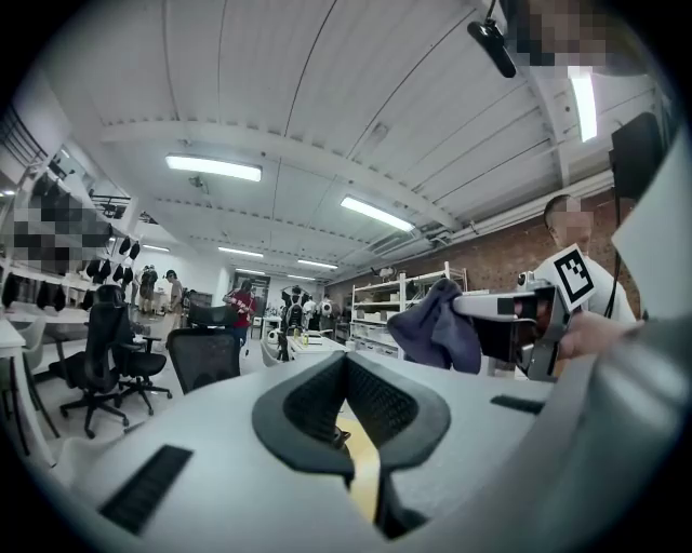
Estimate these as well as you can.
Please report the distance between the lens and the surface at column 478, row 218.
Around 2.55 metres.

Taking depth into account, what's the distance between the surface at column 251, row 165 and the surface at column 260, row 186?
Around 0.90 metres.

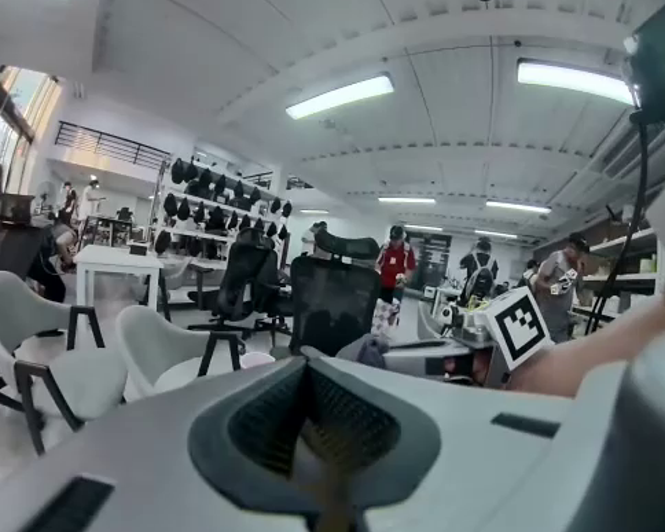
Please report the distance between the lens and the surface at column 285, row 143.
Around 3.43 metres.

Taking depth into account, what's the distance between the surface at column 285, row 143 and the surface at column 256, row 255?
Around 2.73 metres.

